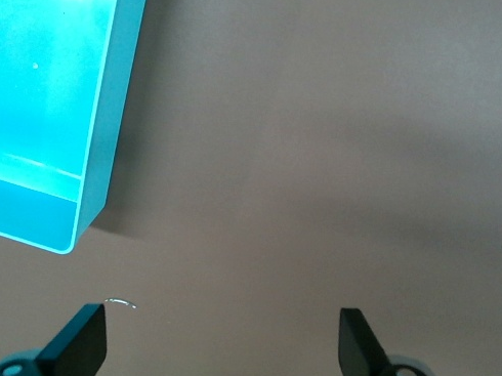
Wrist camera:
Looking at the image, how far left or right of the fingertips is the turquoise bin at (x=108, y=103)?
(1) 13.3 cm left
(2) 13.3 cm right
(1) 13.3 cm left
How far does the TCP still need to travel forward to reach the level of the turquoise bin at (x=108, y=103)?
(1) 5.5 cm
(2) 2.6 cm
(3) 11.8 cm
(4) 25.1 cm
(4) 25.1 cm
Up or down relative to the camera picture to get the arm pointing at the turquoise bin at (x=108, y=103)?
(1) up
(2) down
(1) up
